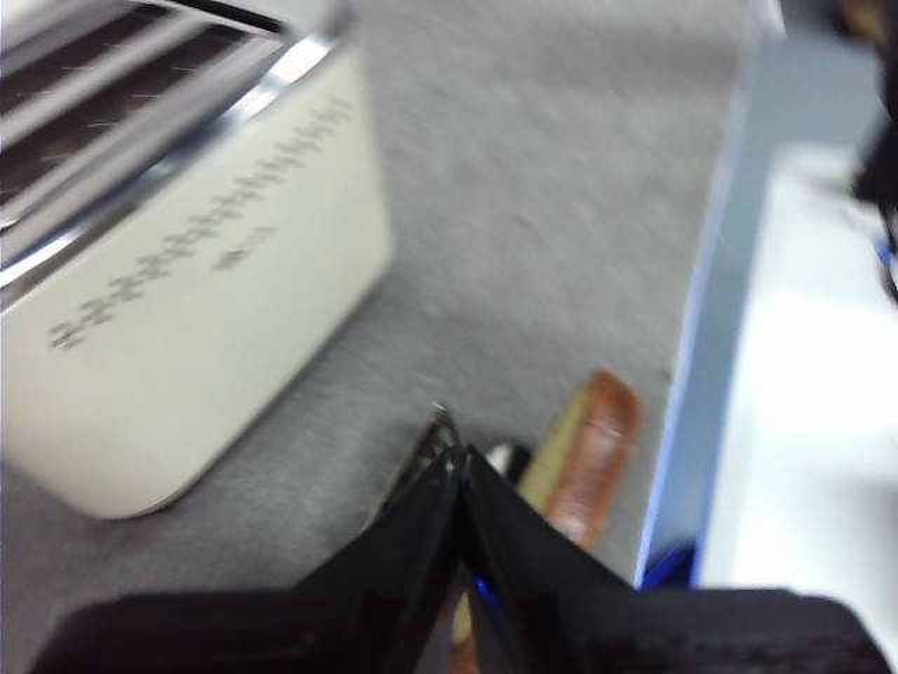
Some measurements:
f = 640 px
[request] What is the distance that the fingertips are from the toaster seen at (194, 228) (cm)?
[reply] roughly 19.5cm
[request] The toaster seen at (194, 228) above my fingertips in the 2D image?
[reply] yes
